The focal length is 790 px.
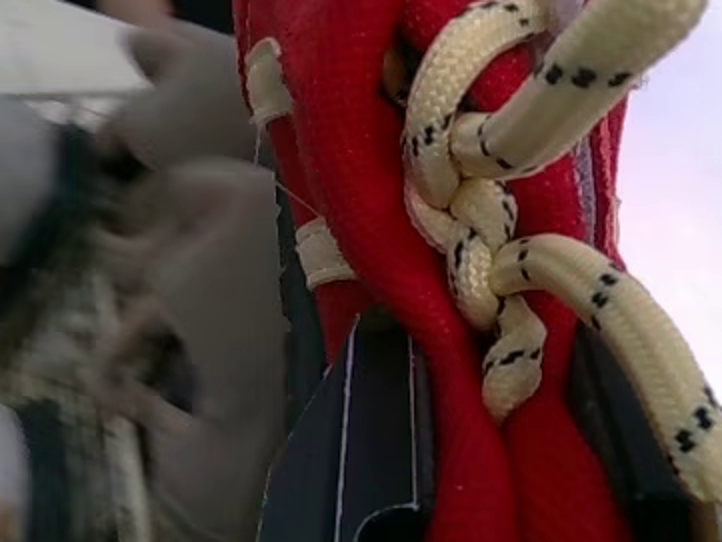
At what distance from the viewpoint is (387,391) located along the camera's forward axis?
0.226 ft

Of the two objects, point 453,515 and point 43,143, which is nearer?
point 453,515

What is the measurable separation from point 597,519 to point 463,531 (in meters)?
0.011

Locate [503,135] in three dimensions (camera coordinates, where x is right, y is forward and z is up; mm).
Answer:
(11, 63, 11)

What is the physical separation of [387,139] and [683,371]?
0.034 meters

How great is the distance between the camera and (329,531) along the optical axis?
0.059 metres

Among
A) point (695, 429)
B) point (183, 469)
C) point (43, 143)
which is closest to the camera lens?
point (695, 429)

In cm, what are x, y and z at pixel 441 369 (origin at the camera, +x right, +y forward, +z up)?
(0.7, 7.0, -0.9)

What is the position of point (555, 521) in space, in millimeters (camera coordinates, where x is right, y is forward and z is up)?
(16, 61, -20)

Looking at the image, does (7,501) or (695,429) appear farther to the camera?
(7,501)

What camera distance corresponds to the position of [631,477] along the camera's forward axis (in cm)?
6.0

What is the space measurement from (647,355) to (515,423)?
0.044ft

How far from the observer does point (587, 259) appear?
0.211 ft

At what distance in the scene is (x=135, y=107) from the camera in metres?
0.260

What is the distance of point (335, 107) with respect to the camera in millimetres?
73

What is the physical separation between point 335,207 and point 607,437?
0.105 feet

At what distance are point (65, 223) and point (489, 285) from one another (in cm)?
21.6

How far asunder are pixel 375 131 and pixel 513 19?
16 millimetres

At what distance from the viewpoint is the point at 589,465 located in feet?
0.207

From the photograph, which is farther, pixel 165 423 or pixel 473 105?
pixel 165 423

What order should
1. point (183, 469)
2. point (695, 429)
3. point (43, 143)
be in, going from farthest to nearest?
1. point (43, 143)
2. point (183, 469)
3. point (695, 429)

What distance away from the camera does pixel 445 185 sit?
0.070 meters

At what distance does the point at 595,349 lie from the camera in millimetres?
68
